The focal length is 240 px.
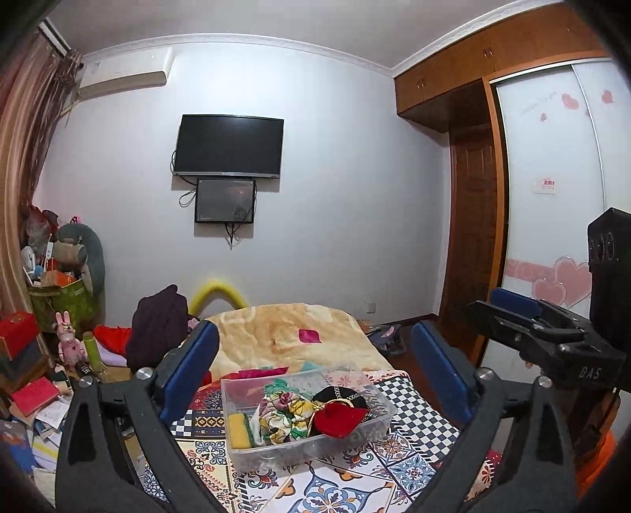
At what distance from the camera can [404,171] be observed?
202.5cm

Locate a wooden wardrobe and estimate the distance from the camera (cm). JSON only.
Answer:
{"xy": [473, 237], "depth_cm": 192.8}

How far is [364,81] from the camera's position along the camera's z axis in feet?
5.78

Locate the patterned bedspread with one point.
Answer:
[331, 489]

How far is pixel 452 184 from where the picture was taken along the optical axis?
7.018 feet

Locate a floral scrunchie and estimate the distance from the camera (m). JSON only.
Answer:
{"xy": [282, 414], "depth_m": 0.286}

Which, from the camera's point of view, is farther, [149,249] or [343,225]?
[343,225]

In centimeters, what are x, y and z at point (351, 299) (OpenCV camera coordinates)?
(29.6, 37.4, 201.4)

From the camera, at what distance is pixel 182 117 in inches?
49.77

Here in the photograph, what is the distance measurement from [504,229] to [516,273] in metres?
0.26

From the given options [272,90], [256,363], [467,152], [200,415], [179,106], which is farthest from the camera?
[467,152]

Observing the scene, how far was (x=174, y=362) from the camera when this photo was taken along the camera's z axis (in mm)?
83

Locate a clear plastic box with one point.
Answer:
[371,428]

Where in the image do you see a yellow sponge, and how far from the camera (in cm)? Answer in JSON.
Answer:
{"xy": [238, 430], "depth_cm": 25.9}

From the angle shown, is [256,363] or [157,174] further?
[157,174]

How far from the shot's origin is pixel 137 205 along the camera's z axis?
51.47 inches

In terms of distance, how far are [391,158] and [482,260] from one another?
1238mm

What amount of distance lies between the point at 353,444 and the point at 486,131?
249.2 centimetres

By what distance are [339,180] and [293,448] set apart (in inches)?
70.40

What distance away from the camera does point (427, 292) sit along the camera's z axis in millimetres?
2359

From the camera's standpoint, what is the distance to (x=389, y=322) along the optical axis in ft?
7.30

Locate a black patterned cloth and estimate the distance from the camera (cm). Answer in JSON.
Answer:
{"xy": [343, 395], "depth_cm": 34.8}

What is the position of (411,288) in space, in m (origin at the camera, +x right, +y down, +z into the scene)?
(0.946, 0.329, 2.262)
